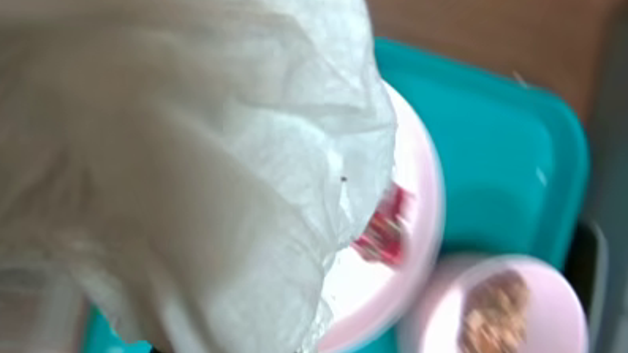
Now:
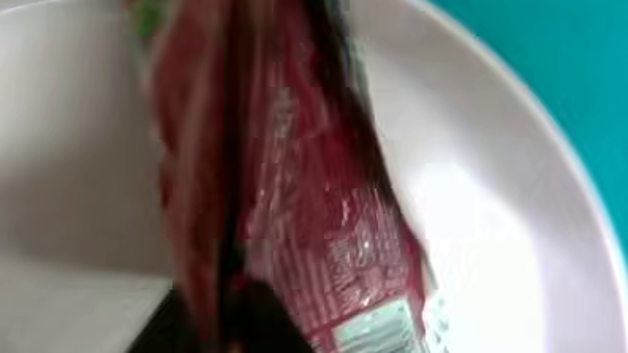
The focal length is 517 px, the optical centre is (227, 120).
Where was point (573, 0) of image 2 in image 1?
[425, 88]
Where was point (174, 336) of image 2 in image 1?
on the gripper
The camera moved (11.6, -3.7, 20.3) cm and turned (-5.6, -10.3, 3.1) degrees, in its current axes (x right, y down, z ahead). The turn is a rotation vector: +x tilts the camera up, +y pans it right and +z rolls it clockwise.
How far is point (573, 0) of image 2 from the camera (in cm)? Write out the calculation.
Same point in image 1: (425, 88)
Lens distortion: small
With the camera's turn undone = (425, 88) rotated by (5.6, 10.3, -3.1) degrees = (540, 17)
Disparity in x = 540 - 573 = -33 px
Pixels from centre = 540 - 227 = 313 px
Depth = (focal length × move right - pixels from centre × move ahead) / disparity = (517 × 11.6 - 313 × 20.3) / (-33) = (5997.2 - 6353.9) / (-33) = -356.7 / (-33) = 10.8 cm
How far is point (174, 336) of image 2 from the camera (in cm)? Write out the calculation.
Same point in image 1: it moves with the camera, so can't triangulate
Depth ≈ 7.0 cm
